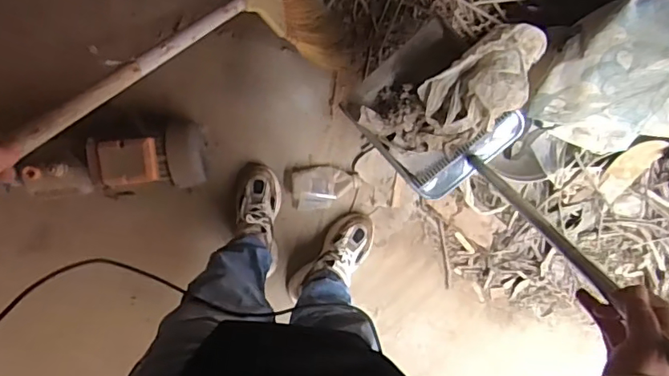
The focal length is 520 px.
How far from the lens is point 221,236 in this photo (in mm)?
1231

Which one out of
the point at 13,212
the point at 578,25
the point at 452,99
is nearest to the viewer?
the point at 452,99

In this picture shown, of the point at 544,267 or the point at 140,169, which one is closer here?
the point at 140,169

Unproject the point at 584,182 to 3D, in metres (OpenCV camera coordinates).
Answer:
(0.555, -0.012, 1.178)

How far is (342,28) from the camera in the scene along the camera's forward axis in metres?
1.171

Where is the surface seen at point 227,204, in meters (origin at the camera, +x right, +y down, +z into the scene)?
(-0.253, 0.040, 1.229)

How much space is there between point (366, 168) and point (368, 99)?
11.41 inches

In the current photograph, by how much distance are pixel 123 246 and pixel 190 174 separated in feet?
1.020

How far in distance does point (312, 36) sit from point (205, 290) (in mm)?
599

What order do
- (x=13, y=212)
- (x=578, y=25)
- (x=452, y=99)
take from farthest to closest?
(x=13, y=212), (x=578, y=25), (x=452, y=99)

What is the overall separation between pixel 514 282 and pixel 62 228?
1068 mm

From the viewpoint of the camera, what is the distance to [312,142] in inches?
47.63

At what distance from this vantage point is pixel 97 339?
1.241 meters

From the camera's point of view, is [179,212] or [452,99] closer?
[452,99]

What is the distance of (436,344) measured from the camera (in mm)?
1252

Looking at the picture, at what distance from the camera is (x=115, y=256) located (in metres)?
1.233

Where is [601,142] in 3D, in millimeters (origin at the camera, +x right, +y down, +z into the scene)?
(561, -96, 1116)

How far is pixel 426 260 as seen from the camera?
124.2cm

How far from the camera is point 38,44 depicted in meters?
1.138

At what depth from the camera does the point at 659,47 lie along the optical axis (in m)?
0.907

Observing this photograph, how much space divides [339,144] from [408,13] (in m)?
0.325

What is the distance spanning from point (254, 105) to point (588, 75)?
68.8 cm

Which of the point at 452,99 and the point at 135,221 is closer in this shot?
the point at 452,99
